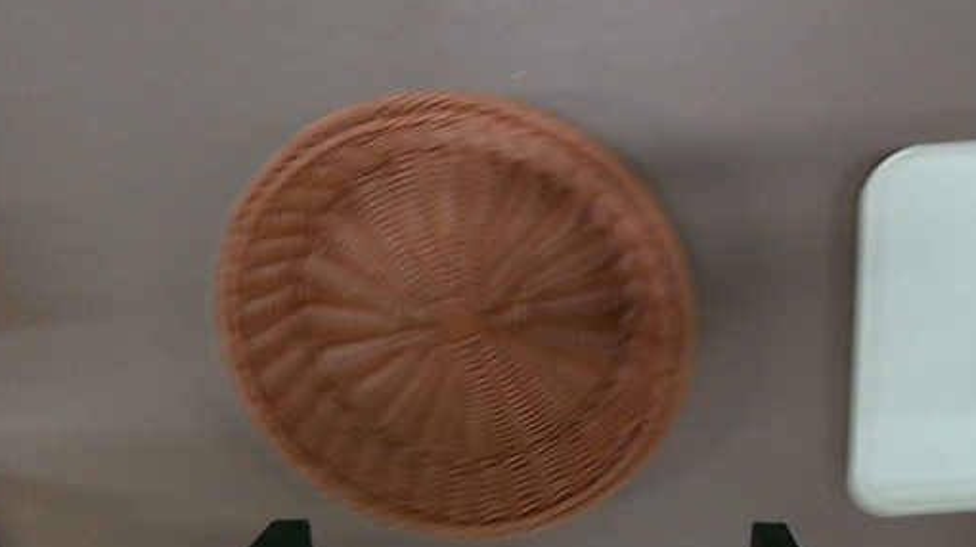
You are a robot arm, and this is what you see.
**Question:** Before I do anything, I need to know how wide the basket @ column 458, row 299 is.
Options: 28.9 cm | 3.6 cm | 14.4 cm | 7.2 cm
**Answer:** 28.9 cm

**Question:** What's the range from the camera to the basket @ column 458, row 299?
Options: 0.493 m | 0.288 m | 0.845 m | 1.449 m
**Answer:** 0.493 m

